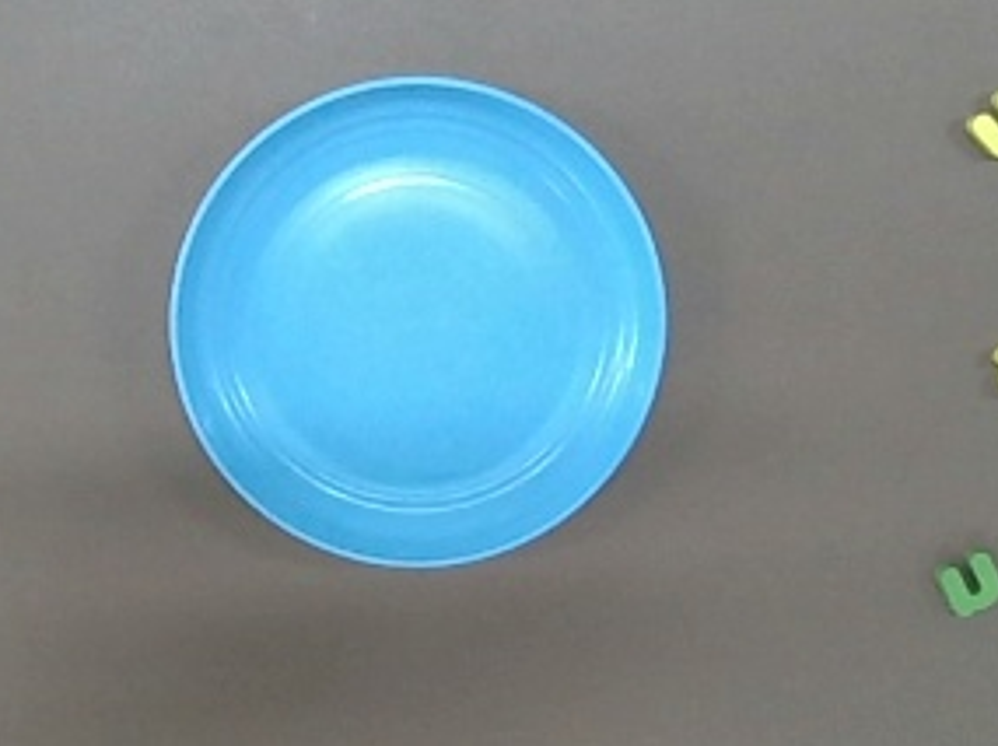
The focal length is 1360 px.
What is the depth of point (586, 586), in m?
0.586
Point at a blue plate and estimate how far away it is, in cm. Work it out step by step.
Location: (421, 288)
Edges: (173, 322), (663, 322)
Size in the image = 663 - 173 = 490 px
Real size: about 19.7 cm
Distance from the camera = focal length * real size / size in the image = 1360 * 19.7 / 490 = 54.7 cm
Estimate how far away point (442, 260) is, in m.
0.558
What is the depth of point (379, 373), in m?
0.565
